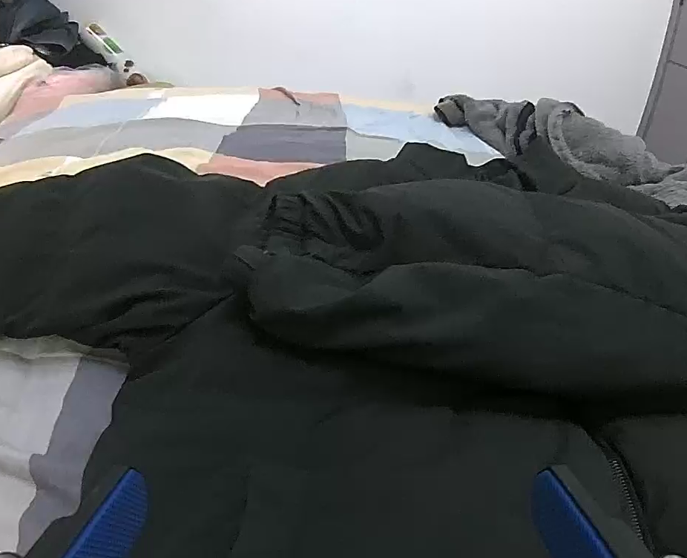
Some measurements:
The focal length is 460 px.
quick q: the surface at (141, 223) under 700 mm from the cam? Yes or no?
Yes
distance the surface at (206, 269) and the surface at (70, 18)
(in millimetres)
1872
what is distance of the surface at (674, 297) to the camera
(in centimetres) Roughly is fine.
23
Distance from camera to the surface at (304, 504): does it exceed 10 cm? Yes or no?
Yes
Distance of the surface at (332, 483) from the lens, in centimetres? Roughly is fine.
19
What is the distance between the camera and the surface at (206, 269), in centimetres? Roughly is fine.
29
